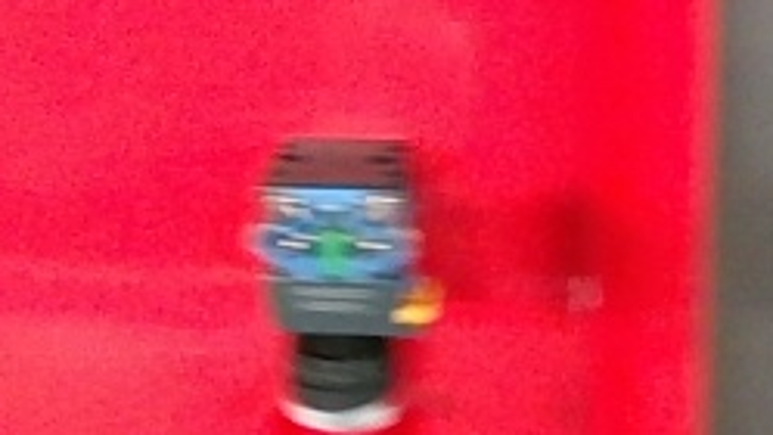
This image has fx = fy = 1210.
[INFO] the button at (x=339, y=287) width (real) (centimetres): 4
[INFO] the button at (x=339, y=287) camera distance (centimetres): 28
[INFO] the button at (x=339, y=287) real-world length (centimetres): 7
